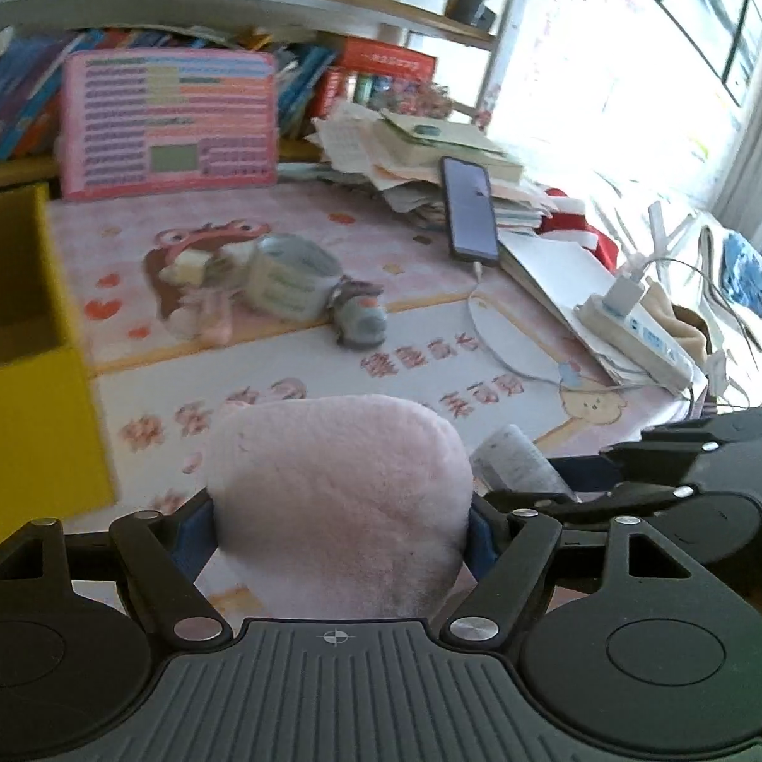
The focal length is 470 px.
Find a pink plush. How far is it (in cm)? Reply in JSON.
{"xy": [341, 501], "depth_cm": 11.4}
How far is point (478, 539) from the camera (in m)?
0.109
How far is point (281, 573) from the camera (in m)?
0.115
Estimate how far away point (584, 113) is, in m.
1.270
